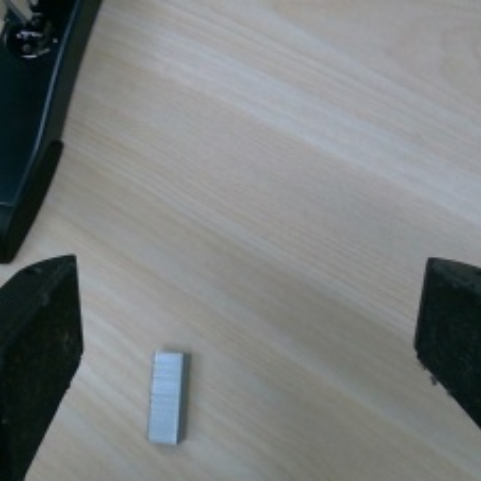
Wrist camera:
Operator: Jaw opening for the strip?
Robot: 0.014 m
Operator: The strip length?
Robot: 0.035 m
Operator: Work out how far the strip is from the camera's viewpoint.
Robot: 0.177 m
